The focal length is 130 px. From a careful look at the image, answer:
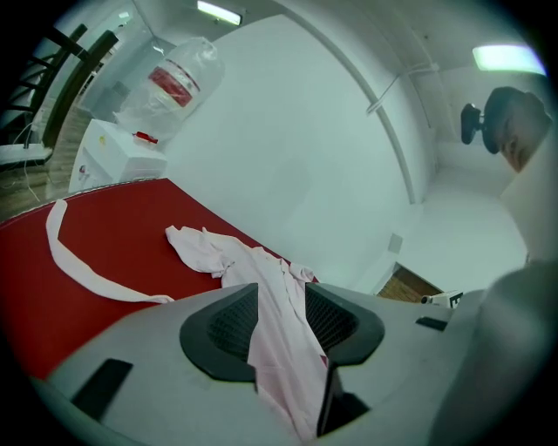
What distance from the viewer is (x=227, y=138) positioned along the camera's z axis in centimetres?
54.9

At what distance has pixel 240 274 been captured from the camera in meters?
0.355

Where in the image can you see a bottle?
[174,84]

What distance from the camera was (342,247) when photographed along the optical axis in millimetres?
1021

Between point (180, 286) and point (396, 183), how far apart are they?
5.361 feet

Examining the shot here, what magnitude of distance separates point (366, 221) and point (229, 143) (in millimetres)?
1158

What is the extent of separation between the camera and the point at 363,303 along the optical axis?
0.066 m

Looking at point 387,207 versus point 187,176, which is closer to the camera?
point 187,176

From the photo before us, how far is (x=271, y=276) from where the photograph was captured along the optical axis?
0.492 metres

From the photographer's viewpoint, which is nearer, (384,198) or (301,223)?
(301,223)

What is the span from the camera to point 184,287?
208 millimetres

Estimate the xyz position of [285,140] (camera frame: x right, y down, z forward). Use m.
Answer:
(0.019, -0.422, 0.637)

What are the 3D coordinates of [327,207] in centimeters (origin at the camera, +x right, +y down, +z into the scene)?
(30.4, -8.2, 85.0)

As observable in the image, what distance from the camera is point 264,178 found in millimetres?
669

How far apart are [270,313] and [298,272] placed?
384mm

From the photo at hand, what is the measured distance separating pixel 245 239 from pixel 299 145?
1.926 feet

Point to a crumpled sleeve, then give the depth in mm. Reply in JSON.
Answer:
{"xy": [205, 249], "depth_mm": 315}

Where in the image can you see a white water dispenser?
[118,157]

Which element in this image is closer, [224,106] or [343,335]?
[343,335]

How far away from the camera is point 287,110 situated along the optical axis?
1.912ft
